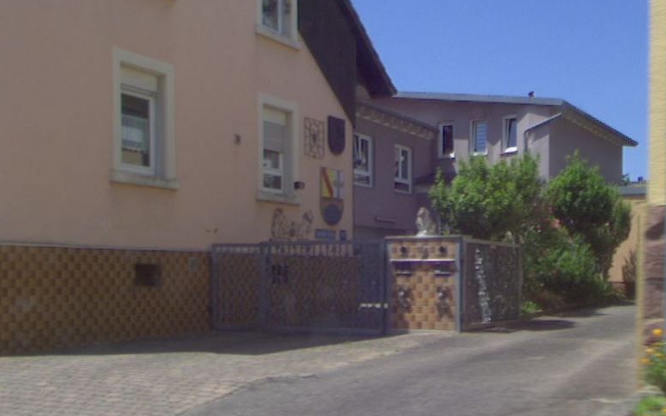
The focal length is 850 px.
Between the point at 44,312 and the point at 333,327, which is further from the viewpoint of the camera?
the point at 333,327

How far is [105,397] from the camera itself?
27.1ft

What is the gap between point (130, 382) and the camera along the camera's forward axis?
870 cm

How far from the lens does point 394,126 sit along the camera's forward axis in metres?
26.4

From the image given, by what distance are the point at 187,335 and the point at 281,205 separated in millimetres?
3722

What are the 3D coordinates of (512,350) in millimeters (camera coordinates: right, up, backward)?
(2092, -1598, -9622)

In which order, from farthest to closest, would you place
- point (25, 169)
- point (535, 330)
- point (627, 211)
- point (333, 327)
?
point (627, 211) > point (333, 327) > point (535, 330) > point (25, 169)

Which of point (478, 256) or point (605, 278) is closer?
point (478, 256)

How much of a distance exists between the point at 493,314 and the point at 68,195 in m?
6.26

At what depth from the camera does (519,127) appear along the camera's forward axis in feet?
87.6

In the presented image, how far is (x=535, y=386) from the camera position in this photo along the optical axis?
7259mm

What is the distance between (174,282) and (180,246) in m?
0.58

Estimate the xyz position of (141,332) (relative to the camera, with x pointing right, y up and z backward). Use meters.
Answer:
(-2.82, -1.80, -12.79)

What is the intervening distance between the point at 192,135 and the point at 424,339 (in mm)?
5297

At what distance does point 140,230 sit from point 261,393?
5714mm

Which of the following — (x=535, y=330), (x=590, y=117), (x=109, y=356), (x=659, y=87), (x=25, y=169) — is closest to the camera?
(x=659, y=87)

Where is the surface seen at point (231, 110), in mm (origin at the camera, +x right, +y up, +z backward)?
(-1693, 1577, -14871)

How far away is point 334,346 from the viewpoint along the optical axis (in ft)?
35.2

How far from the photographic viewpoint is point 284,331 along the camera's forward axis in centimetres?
1354

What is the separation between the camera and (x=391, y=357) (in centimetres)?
941

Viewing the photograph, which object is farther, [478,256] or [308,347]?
[478,256]

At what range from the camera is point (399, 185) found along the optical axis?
28.1 meters

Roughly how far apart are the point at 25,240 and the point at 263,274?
370 cm
